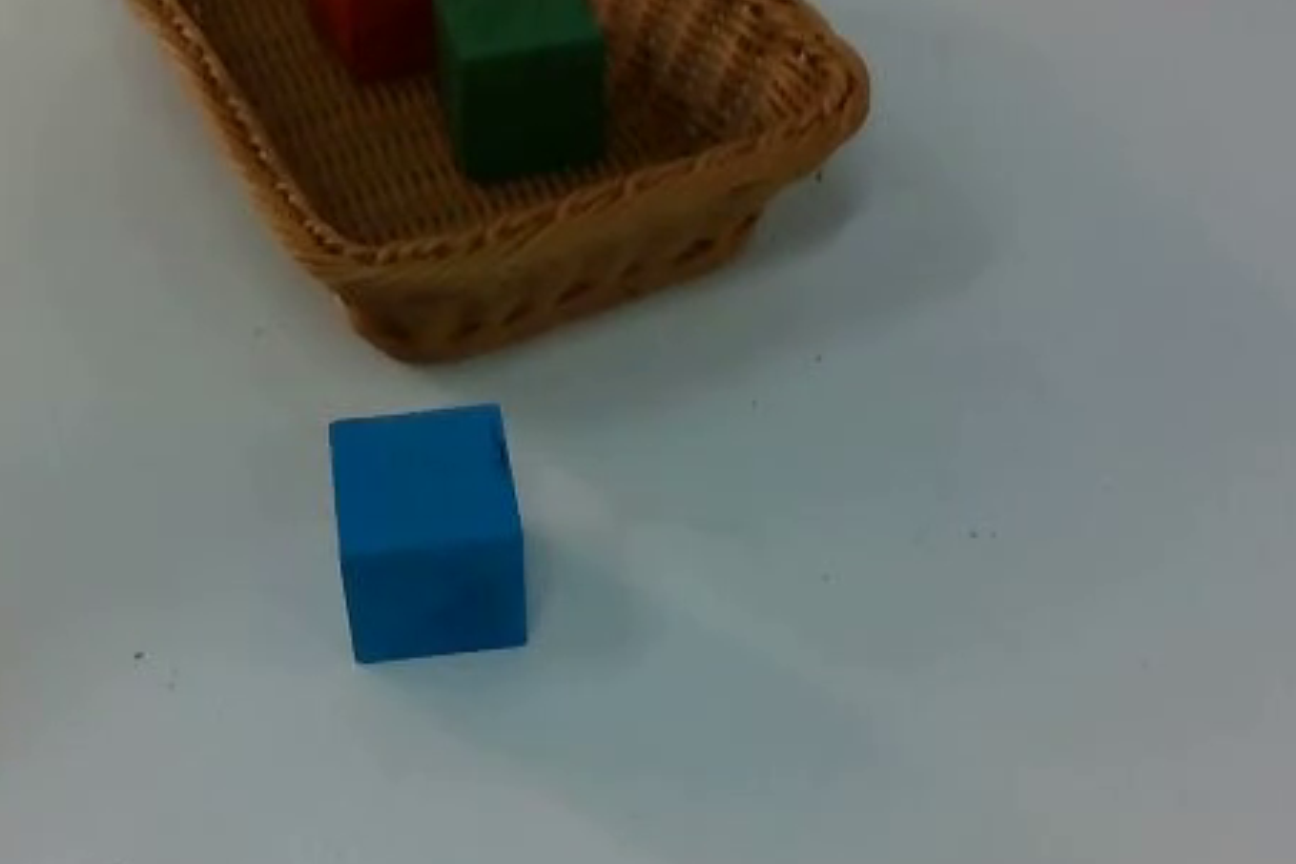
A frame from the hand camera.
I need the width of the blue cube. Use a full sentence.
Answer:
To fit around the blue cube, the fingers should spread 1.9 in.
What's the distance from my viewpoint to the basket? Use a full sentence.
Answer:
From the lens, the basket is about 19.9 in away.
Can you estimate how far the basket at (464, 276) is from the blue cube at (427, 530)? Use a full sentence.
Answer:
The basket lies at a distance from the blue cube of about 3.6 in.
